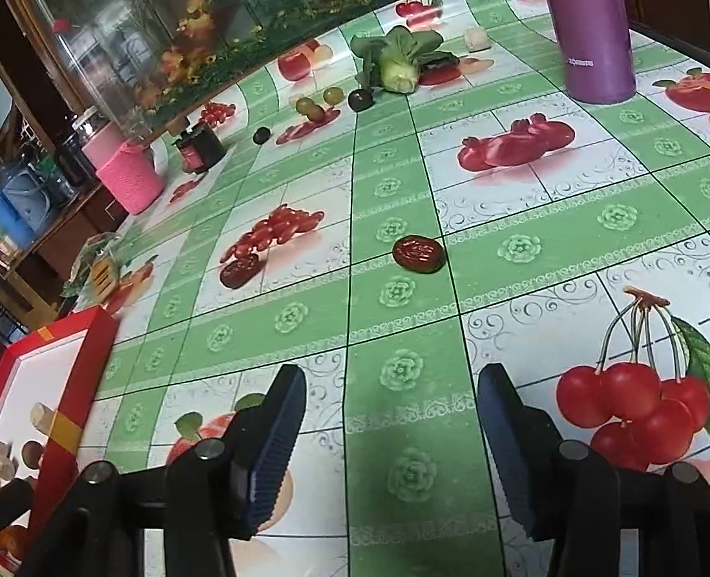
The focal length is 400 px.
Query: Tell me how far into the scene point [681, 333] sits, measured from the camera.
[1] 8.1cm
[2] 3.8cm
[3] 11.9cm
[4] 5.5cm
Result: [3] 11.9cm
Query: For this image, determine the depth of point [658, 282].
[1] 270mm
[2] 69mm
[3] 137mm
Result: [3] 137mm
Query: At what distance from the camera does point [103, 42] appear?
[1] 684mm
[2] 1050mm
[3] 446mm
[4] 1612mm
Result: [2] 1050mm
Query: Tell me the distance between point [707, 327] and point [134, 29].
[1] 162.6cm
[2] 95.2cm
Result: [1] 162.6cm
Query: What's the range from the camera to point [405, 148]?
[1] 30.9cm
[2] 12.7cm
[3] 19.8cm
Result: [1] 30.9cm
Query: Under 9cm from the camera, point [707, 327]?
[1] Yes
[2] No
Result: [2] No
